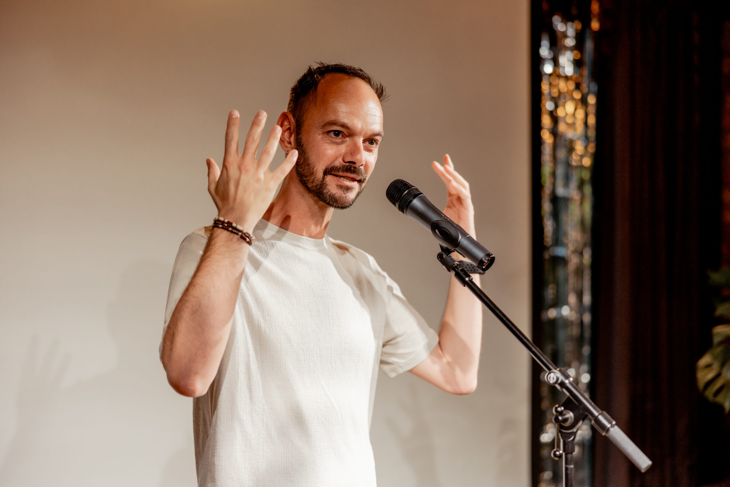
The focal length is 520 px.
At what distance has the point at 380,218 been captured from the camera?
6.97 ft

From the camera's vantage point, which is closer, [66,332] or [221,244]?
[221,244]

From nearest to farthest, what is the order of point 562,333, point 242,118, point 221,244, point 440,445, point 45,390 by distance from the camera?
point 221,244
point 45,390
point 242,118
point 440,445
point 562,333

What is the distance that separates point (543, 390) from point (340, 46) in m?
1.85

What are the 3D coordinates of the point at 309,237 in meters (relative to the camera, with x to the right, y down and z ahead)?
(-0.14, -0.01, 1.26)

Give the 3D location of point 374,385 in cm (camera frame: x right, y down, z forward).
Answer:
(2, 37, 134)

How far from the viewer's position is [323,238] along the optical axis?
4.25ft

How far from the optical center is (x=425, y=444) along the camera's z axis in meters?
2.18

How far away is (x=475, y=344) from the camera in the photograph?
1.42 metres

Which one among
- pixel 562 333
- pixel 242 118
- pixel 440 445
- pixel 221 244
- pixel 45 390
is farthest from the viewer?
pixel 562 333

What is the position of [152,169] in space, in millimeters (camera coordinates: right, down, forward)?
(-716, -247, 1746)

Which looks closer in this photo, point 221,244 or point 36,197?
point 221,244

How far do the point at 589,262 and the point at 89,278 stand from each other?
2351 millimetres

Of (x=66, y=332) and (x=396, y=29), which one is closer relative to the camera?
(x=66, y=332)

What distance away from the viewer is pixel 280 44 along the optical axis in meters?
1.94

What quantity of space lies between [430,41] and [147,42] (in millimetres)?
1165

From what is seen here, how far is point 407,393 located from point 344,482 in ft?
3.48

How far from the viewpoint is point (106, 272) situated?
5.49 ft

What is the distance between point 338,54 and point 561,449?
161 centimetres

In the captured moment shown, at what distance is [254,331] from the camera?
109 centimetres

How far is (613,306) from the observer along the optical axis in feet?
8.71

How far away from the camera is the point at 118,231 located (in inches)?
66.8

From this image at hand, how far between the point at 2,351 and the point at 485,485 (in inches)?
76.6
